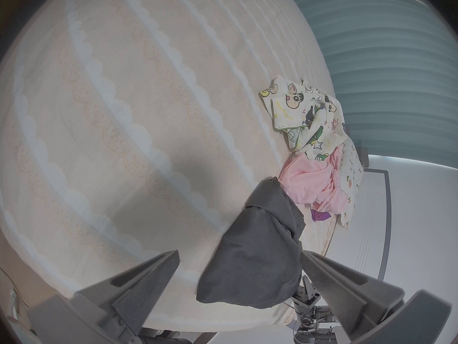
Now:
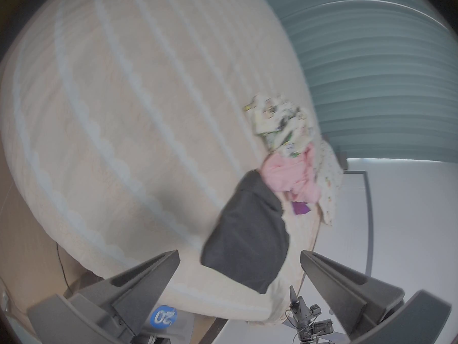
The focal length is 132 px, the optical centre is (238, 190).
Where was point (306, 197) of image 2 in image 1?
[329, 207]
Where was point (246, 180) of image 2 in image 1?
[259, 193]
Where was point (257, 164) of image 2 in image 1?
[277, 169]
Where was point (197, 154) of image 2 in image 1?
[189, 166]
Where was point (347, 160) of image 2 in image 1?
[368, 156]
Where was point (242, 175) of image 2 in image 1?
[255, 186]
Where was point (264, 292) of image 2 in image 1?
[269, 308]
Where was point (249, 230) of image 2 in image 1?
[260, 257]
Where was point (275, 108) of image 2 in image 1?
[300, 95]
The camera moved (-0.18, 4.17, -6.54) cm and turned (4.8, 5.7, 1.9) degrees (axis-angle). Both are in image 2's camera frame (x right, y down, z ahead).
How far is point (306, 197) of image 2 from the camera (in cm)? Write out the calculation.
Same point in image 1: (329, 207)
Lens distortion: too large to triangulate
Depth by eye ≈ 39.2 cm
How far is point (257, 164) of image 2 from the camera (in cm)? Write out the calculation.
Same point in image 1: (277, 169)
Lens distortion: small
Without the rotation = (277, 169) rotated by (-4.8, -5.7, -1.9) degrees = (262, 180)
Parallax in y = 180 − 164 = 16 px
Pixels from centre = 180 − 190 = -10 px
Depth = (focal length × move down − pixels from centre × move ahead) ÷ parallax = (132 × 4.17 − (-10) × (-6.54)) ÷ 16 = (550.44 − 65.4) ÷ 16 = 485.04 ÷ 16 = 30.3 cm
